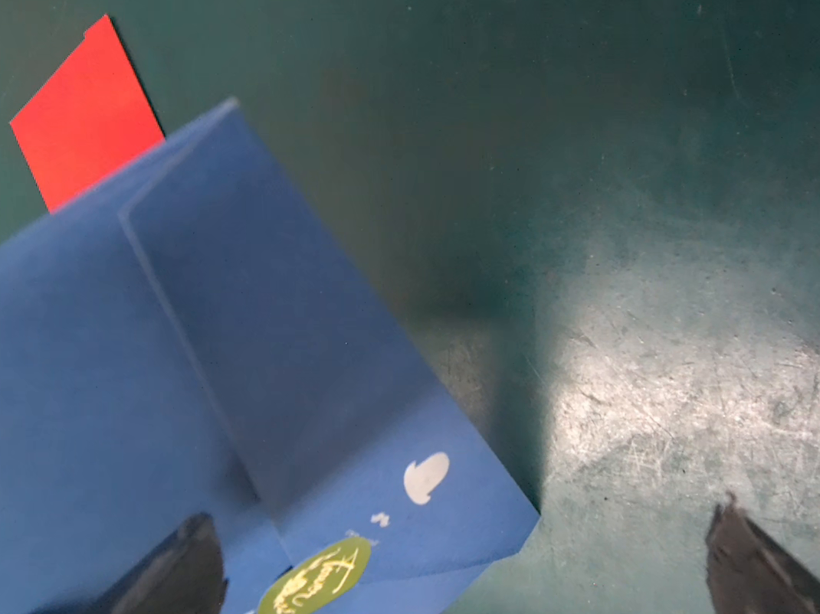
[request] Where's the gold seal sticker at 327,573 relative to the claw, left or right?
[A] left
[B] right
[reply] [A] left
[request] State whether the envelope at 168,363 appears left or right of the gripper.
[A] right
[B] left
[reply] [B] left
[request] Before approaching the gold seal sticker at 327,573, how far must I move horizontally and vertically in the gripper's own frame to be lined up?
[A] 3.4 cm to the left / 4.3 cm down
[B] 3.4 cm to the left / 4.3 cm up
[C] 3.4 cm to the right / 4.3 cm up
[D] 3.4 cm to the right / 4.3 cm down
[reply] [A] 3.4 cm to the left / 4.3 cm down
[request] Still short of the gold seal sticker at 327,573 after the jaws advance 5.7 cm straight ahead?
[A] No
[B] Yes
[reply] [A] No
